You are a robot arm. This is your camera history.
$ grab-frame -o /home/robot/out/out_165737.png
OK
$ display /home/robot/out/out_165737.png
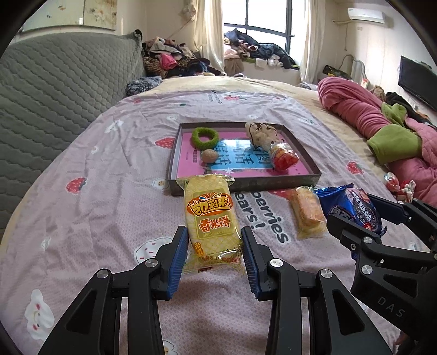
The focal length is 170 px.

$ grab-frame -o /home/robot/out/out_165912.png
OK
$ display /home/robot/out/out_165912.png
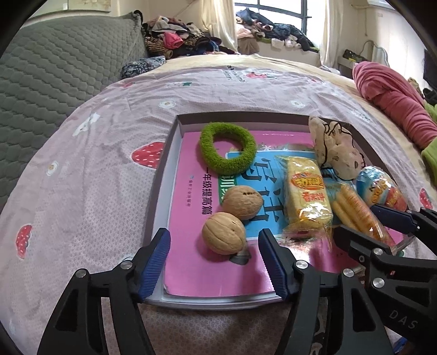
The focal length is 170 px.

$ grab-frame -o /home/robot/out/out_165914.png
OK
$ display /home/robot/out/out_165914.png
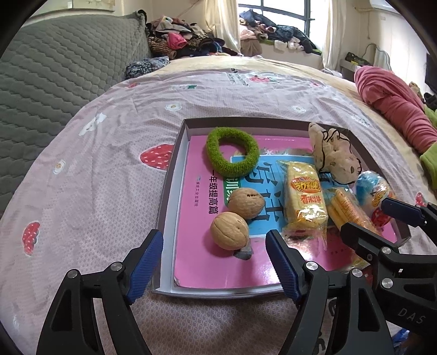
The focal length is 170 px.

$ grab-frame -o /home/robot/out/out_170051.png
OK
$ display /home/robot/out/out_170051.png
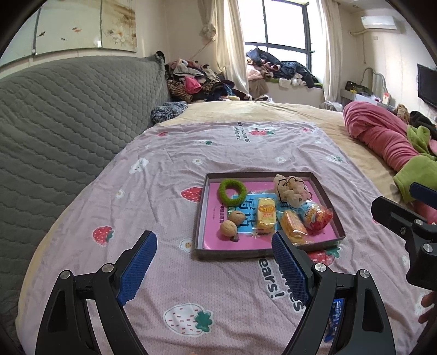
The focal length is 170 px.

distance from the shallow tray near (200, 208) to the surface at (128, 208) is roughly 20 centimeters
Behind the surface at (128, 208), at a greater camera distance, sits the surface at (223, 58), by 153 centimeters.
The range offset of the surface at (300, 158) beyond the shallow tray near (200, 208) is 16 centimeters.
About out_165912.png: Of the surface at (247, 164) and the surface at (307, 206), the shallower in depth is the surface at (307, 206).
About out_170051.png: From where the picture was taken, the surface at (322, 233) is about 30 centimeters away.
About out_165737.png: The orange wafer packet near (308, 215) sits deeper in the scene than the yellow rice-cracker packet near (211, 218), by 10 centimeters.
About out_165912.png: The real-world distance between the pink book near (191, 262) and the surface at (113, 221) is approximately 10 centimeters.
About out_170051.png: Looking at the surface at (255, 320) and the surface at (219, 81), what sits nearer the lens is the surface at (255, 320).
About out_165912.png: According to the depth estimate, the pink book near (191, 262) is 13 centimeters from the camera.
